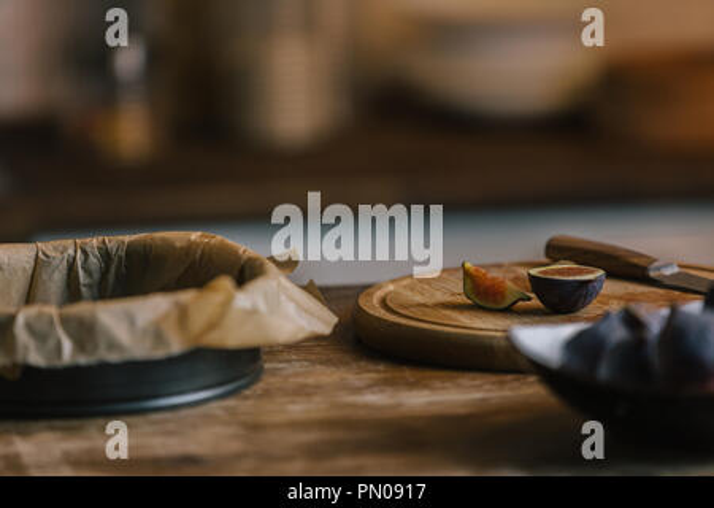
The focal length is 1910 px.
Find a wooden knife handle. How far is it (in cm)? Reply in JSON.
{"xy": [600, 256], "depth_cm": 137.0}
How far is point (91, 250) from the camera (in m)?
1.244
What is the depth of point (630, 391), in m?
1.014
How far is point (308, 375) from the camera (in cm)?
120.3
